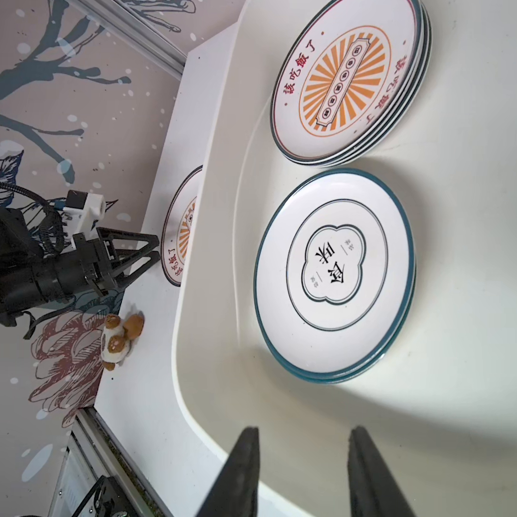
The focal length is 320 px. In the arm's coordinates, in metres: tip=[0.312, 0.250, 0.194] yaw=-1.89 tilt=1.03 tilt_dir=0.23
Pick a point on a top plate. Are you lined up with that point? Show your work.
Top plate: at (344, 70)
Going straight down, the gripper lands at: (467, 408)
Gap right in the image ≈ -0.056 m
Gap up in the image ≈ 0.301 m
Image right, in the arm's axes = (cos(yaw), sin(yaw)) = (cos(-1.89), sin(-1.89)) = (-0.314, -0.949)
Image up, in the arm's axes = (-sin(yaw), cos(yaw)) = (0.949, -0.314)
Move = gap right × image right + gap up × image up = -0.056 × (-0.314, -0.949) + 0.301 × (0.949, -0.314) = (0.303, -0.041) m
Goal = tip + move = (0.312, 0.250) + (0.303, -0.041) = (0.615, 0.209) m
Distance to move = √(0.303² + (-0.041)²) = 0.306 m
Lined up (within 0.02 m)? 0.306 ≥ 0.02, so no
